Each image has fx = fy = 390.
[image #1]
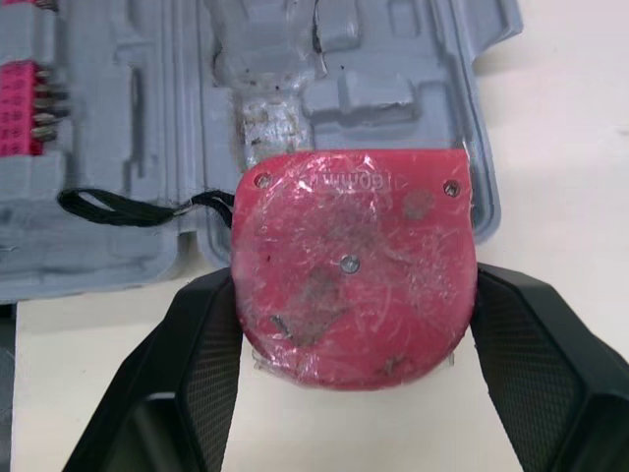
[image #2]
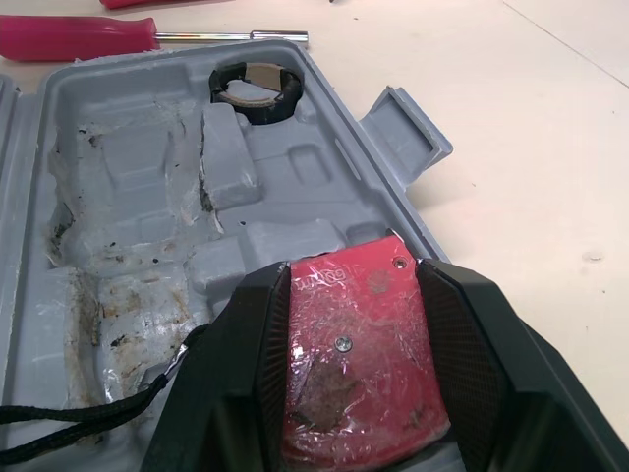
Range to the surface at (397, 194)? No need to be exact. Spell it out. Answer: thirteen centimetres
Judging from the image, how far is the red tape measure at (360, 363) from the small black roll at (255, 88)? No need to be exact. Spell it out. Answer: fifteen centimetres
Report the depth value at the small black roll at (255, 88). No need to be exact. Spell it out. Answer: nineteen centimetres
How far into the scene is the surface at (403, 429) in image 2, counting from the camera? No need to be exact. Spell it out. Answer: eight centimetres
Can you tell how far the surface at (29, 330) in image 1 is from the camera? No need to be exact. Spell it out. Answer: eighteen centimetres
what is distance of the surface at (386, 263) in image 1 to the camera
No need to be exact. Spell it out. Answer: nine centimetres
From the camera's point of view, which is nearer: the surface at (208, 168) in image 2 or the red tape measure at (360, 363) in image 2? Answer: the red tape measure at (360, 363) in image 2
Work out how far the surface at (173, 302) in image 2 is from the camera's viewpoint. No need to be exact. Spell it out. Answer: twelve centimetres
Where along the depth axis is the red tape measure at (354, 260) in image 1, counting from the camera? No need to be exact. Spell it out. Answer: nine centimetres
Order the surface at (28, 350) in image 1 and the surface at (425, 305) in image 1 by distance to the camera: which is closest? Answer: the surface at (425, 305) in image 1
